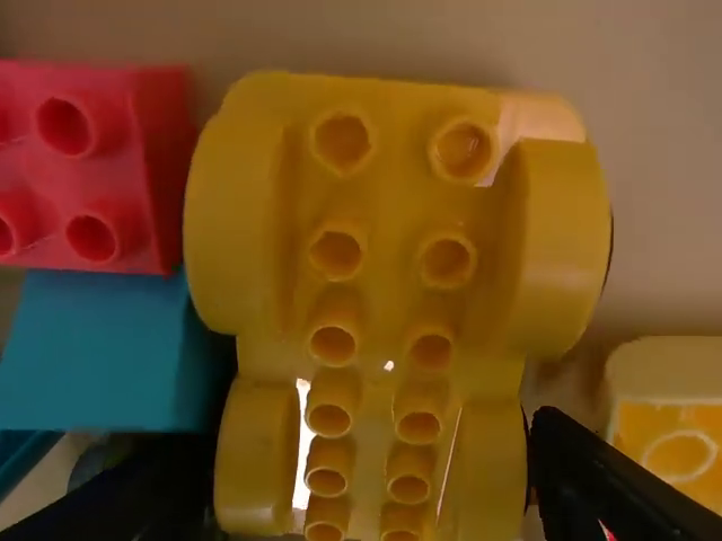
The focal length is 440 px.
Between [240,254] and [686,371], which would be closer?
[240,254]

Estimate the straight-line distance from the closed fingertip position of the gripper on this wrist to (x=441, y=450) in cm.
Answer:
2.0

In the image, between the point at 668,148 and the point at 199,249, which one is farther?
the point at 668,148

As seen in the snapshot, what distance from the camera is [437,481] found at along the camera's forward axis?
0.081 m

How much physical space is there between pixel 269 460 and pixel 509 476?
0.041 metres

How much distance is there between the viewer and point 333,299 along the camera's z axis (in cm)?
6.8

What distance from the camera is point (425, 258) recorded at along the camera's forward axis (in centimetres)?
6.5

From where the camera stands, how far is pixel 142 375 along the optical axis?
0.070 m

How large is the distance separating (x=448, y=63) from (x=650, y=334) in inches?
2.86

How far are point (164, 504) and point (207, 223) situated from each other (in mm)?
48

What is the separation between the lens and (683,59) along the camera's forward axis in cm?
7.4

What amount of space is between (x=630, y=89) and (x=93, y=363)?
0.102 metres

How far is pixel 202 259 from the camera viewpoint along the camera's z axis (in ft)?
0.198

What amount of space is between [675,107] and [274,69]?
7.1 centimetres

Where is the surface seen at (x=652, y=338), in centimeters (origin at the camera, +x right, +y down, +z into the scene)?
(6.0, 1.4, 9.3)

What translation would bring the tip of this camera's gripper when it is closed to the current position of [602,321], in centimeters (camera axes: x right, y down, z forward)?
(5.1, -2.4, 0.1)

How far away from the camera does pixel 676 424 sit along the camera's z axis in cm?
8.4

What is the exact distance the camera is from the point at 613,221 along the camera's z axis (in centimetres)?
8.6

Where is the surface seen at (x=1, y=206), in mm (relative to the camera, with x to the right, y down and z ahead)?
(-55, -10, 65)

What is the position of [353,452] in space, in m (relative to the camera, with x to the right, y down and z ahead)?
(-0.003, 0.032, 0.080)

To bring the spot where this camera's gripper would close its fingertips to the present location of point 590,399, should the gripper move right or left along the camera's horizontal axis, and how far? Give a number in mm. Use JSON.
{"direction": "right", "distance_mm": 52}

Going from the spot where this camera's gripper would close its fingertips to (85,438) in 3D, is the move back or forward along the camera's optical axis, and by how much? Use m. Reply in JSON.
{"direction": "forward", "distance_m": 0.020}

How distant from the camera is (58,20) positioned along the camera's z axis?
0.076 meters

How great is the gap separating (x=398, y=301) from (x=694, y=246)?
0.064 m
